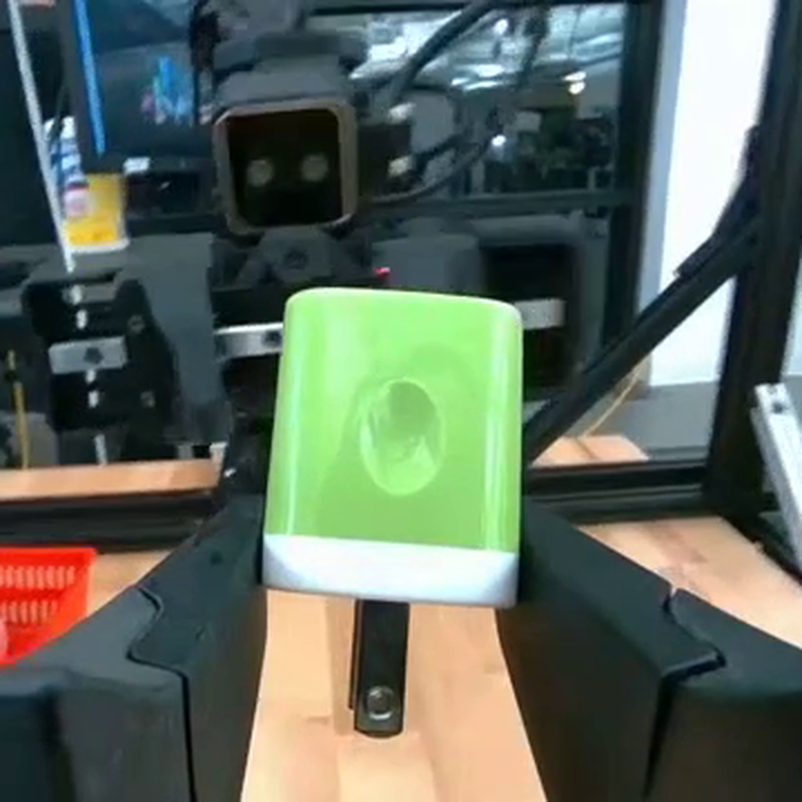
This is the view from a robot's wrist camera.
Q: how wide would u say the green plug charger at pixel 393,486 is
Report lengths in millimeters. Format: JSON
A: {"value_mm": 30}
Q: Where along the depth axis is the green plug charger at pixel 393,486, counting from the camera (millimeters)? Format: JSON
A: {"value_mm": 86}
